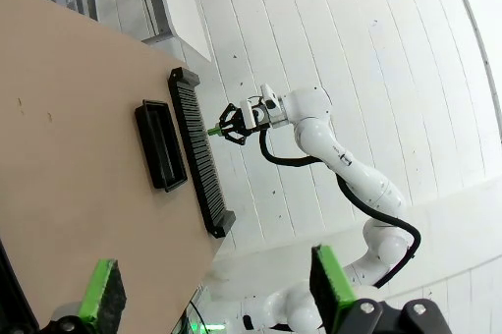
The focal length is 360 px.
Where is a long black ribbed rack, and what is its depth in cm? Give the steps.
Location: (183, 81)
Endpoints: (180, 68), (223, 235)
Size in the image = √((223 − 180)² + (235 − 68)²) = 172 px
Real size ≈ 47.4 cm
Distance = focal length × real size / size in the image = 360 × 47.4 / 172 = 99.2 cm
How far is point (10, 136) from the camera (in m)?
0.343
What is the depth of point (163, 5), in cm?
118.2
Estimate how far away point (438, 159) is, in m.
1.937
